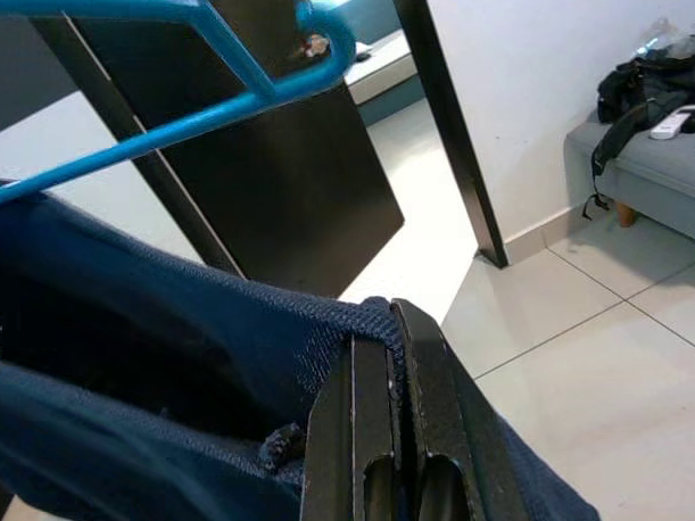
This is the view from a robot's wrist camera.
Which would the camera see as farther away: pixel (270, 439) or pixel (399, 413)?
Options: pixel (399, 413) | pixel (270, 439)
pixel (270, 439)

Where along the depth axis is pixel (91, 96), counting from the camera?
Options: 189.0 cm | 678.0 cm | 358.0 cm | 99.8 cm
99.8 cm

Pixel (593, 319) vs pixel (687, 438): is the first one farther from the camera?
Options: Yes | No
Yes

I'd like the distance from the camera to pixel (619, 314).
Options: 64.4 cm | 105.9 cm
105.9 cm

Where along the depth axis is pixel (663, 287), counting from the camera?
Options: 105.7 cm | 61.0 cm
105.7 cm

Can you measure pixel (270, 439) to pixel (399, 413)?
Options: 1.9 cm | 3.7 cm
3.7 cm

